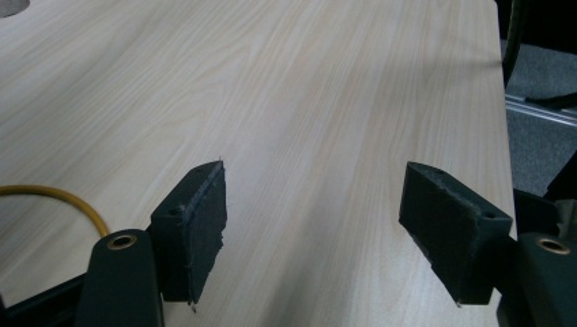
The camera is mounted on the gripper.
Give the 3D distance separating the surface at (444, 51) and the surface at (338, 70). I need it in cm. 11.7 centimetres.
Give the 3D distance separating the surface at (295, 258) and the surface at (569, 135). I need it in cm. 157.5 centimetres.
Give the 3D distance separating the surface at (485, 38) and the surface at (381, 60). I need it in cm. 12.8 centimetres.
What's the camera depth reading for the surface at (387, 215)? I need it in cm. 18.9 centimetres.
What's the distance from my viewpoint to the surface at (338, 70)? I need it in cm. 27.5 centimetres.
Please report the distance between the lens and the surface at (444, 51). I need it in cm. 29.8 centimetres.
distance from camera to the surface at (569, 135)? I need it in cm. 122.0 centimetres.
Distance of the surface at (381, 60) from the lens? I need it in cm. 28.5 centimetres.
